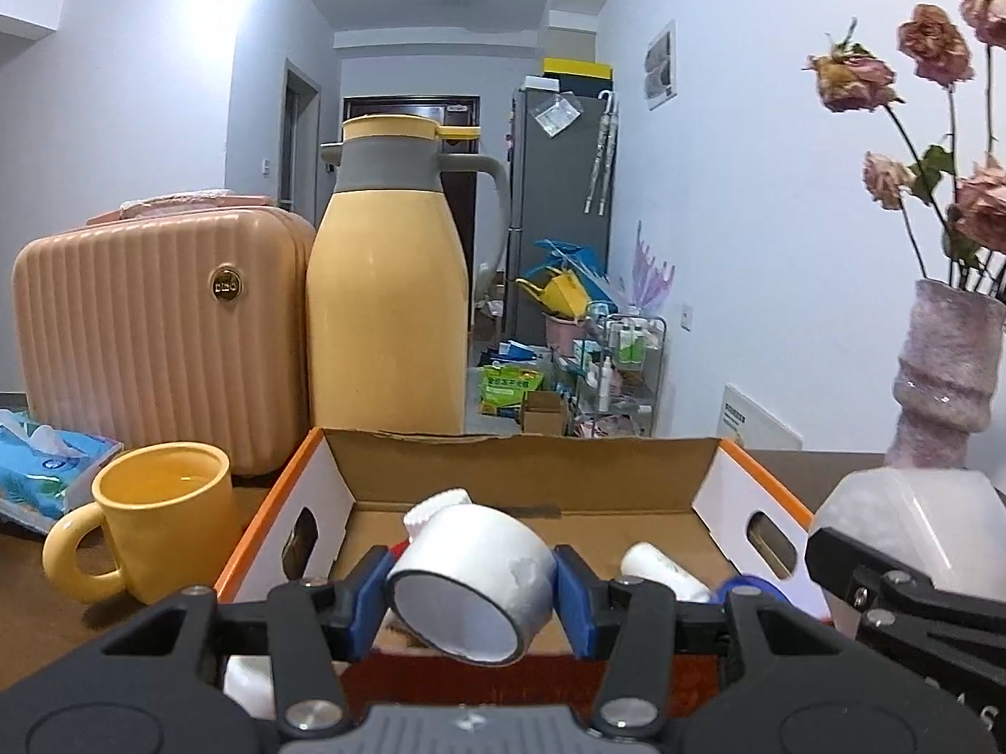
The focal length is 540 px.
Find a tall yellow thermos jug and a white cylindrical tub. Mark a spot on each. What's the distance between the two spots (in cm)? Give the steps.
Tall yellow thermos jug: pixel (388, 307), depth ≈ 40.1 cm
White cylindrical tub: pixel (475, 573), depth ≈ 12.4 cm
Offset across the image ≈ 14.2 cm
Depth offset = 40.1 - 12.4 = 27.7 cm
Distance = √(offset across the image² + depth offset²) = √(14.2² + 27.7²) = 31.1 cm
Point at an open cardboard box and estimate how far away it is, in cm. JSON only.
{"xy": [525, 464], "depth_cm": 41.3}
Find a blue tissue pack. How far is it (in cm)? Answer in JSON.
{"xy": [35, 464], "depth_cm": 31.6}
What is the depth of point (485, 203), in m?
4.256
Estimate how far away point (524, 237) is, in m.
2.816
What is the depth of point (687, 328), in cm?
176.1
